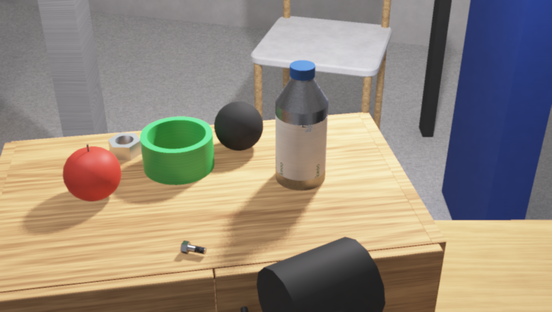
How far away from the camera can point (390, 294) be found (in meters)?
0.783

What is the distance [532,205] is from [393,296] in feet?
5.810

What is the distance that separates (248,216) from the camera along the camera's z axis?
81.7 cm

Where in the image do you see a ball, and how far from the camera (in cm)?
(238, 126), 90.2 cm

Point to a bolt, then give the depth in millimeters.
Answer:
[191,248], 753 millimeters

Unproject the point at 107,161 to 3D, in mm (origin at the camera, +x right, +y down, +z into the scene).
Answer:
(-200, 7, 819)

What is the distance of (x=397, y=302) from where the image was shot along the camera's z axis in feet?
2.600

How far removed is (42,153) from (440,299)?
0.592 meters

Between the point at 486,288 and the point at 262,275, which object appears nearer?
the point at 262,275

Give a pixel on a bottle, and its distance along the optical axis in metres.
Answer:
(301, 130), 0.817 metres

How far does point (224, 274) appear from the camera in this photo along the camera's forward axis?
0.730 m

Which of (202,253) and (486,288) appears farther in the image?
(486,288)

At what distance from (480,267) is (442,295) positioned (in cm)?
9.2

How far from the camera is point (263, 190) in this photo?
0.864 meters

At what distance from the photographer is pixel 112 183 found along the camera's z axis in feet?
2.699

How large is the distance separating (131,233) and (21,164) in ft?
0.742

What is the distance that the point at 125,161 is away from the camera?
922 millimetres

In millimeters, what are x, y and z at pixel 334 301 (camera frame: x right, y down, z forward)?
(47, 118, 558)

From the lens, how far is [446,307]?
3.195ft

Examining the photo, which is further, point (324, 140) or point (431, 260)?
point (324, 140)
